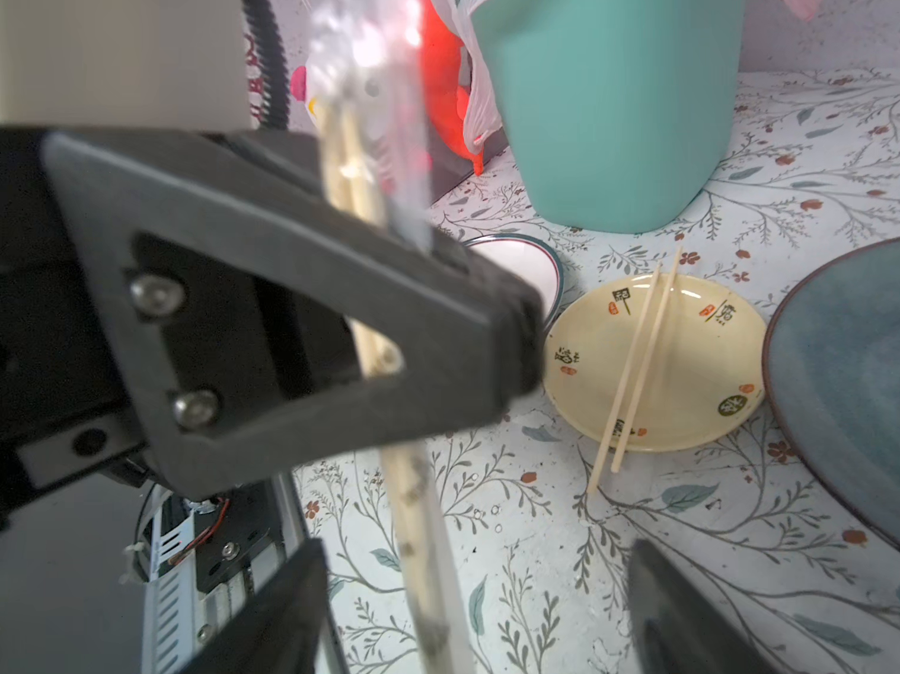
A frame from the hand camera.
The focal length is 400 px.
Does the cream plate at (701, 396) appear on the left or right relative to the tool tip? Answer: right
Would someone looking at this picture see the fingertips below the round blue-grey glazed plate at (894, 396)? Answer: yes
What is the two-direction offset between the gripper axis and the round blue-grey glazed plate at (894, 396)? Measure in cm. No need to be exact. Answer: 23 to the right, 4 down
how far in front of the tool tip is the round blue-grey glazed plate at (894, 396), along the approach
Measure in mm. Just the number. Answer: 122
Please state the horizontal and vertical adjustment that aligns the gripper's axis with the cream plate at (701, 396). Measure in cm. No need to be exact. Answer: 15 to the right, 6 down
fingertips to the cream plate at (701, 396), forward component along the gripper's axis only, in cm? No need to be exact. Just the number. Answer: 16
